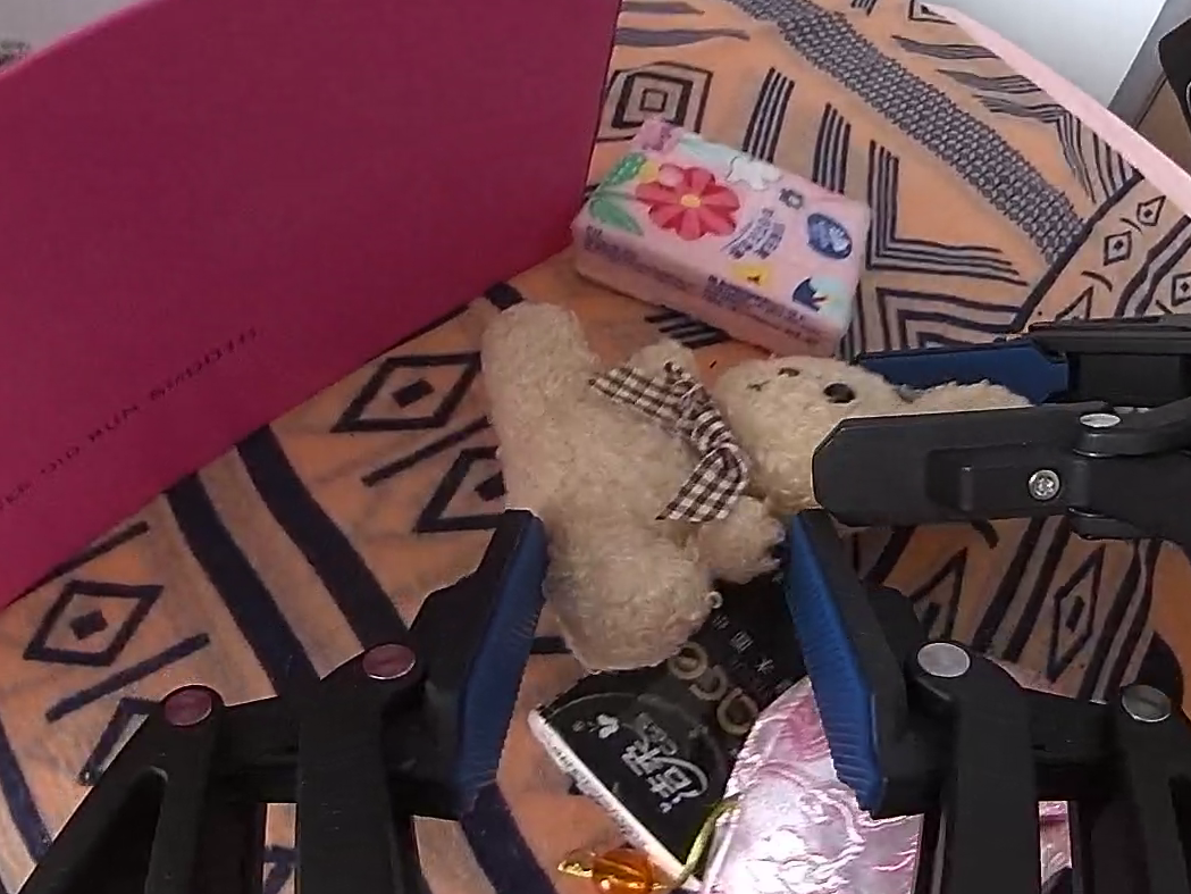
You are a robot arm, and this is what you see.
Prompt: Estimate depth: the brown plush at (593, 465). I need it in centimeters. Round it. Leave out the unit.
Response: 12

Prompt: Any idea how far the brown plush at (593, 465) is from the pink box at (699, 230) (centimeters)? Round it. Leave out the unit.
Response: 8

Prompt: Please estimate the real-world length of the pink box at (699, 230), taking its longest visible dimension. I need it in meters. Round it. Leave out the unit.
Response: 0.07

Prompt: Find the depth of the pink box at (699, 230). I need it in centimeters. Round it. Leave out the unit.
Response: 17

